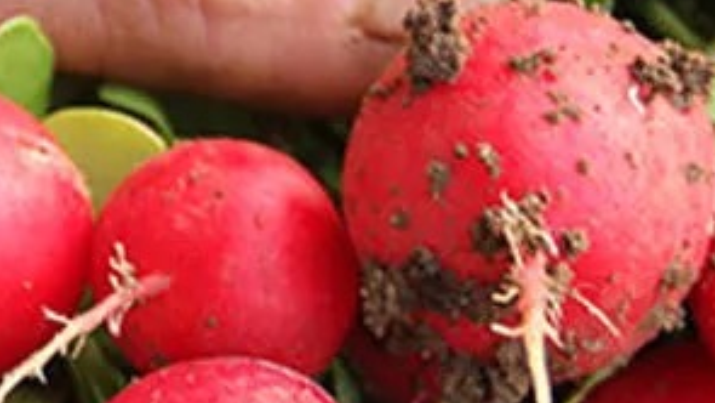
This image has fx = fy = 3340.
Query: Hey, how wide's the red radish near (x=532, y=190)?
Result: 0.035 meters.
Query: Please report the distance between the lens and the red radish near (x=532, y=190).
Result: 0.290 meters.
